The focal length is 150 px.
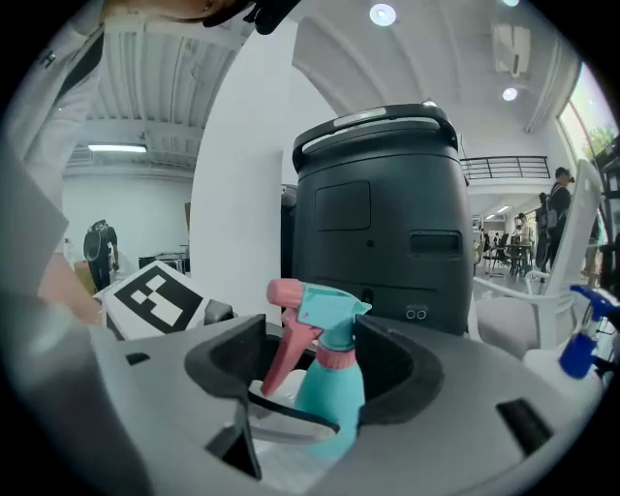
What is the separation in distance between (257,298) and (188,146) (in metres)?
3.522

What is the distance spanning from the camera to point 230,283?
328 mm

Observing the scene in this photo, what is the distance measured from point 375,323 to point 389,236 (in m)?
0.276

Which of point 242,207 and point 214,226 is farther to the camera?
point 242,207

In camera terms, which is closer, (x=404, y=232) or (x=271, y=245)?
(x=404, y=232)

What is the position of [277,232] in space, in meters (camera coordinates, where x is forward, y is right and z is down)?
(0.424, -0.094, -0.040)

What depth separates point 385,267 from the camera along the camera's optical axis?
30.7 cm

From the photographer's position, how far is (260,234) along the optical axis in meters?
0.384

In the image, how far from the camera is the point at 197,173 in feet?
0.852

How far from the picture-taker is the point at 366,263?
0.330 metres

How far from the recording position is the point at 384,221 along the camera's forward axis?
1.013 ft

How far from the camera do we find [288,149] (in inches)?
17.64

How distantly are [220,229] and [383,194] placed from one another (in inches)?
15.27

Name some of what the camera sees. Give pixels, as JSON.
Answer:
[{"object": "pink collar", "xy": [338, 357]}]

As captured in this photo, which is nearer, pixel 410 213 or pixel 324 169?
pixel 410 213

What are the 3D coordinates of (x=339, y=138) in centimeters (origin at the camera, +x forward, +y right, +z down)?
(35.8, 8.7, -31.2)

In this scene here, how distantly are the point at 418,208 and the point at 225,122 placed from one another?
1.715ft

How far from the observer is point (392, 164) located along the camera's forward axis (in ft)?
0.966
